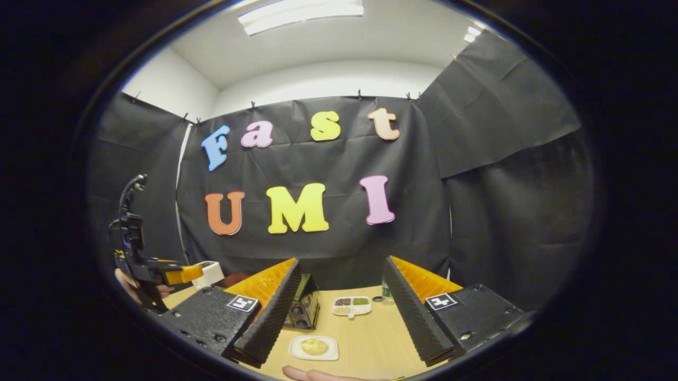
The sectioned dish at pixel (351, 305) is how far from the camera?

About 22.2 inches

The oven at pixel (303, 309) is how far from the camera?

About 15.4 inches

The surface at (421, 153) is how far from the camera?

About 38.9 inches

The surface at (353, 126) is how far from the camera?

About 41.7 inches

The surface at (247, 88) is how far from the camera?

About 65.1 inches

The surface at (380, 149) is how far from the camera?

About 40.0 inches

